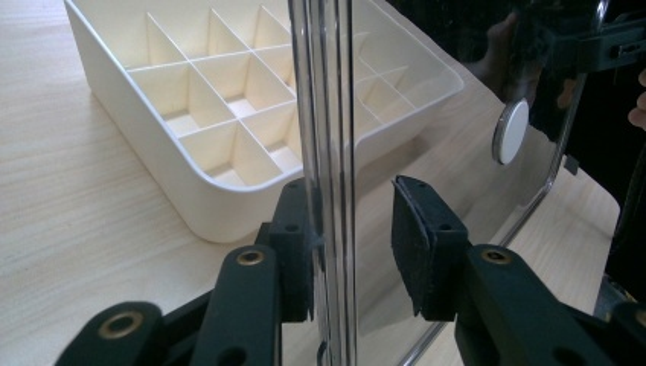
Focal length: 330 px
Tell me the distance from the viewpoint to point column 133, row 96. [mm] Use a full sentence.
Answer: The z-distance from the camera to point column 133, row 96 is 185 millimeters.
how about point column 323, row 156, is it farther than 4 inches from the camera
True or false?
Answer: False
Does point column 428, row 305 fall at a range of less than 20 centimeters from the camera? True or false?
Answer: True
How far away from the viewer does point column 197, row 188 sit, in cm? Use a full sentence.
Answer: The camera sees point column 197, row 188 at a depth of 17.6 centimeters.
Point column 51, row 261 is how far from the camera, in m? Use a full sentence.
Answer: Point column 51, row 261 is at a depth of 0.183 meters.
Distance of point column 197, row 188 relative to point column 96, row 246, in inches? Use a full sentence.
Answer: Measured in 3D, the distance from point column 96, row 246 to point column 197, row 188 is 3.1 inches.
